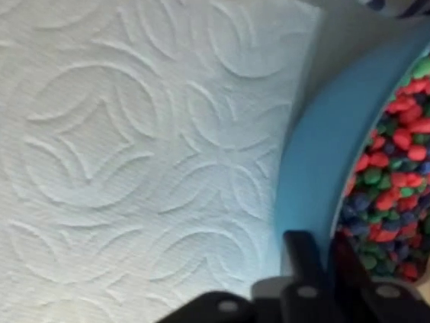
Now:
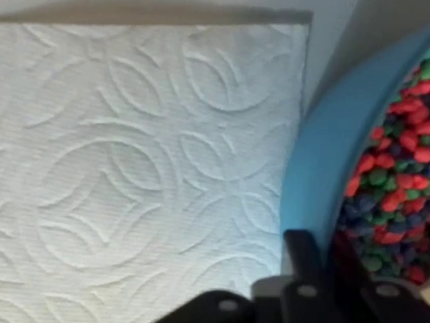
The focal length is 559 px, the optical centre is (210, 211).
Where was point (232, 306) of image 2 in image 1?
on the gripper
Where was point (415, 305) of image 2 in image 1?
on the gripper
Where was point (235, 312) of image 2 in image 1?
on the gripper
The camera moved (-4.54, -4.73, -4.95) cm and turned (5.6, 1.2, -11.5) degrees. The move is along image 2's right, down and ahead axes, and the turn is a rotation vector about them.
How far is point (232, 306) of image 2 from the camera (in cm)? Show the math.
In image 1: it moves with the camera, so can't triangulate
Depth ≈ 11.9 cm
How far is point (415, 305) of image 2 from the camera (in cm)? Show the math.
In image 1: it moves with the camera, so can't triangulate
Depth ≈ 12.3 cm
